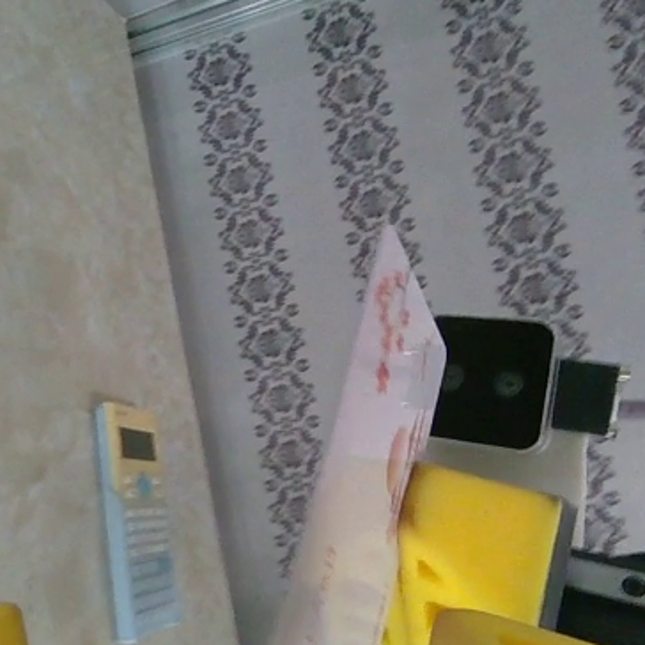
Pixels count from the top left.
1. Say how far the tool tip is from the pale printed card at pixel 367,523. In meters, please. Just the number.
0.041
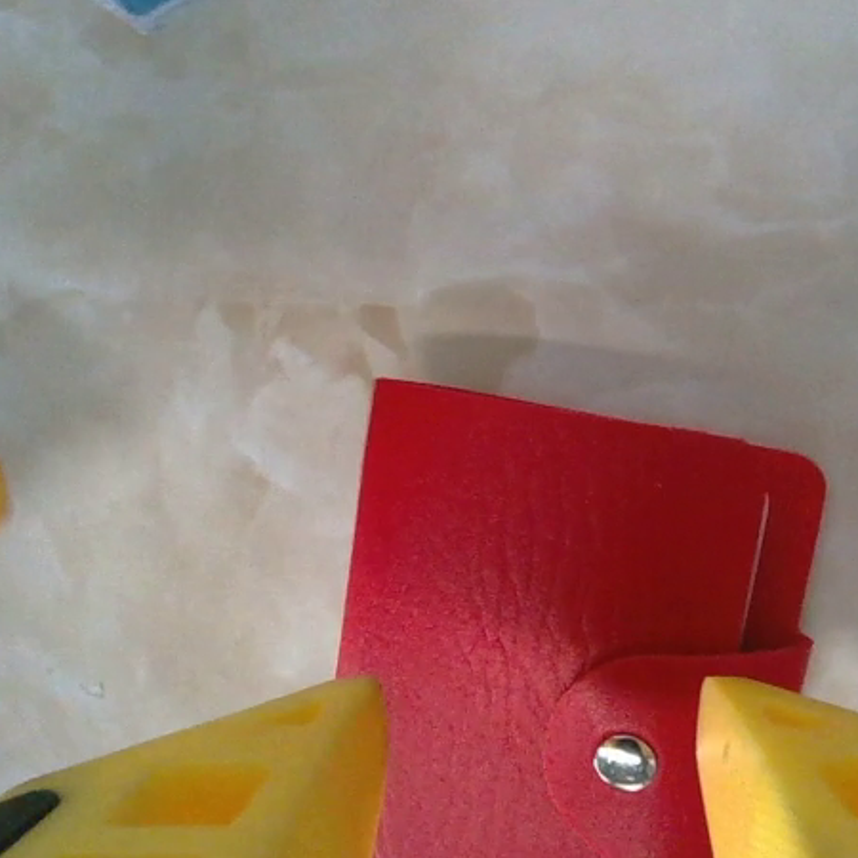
2. Say how far the tool tip is from the card holder at pixel 559,559. In meters, please. Just the number.
0.035
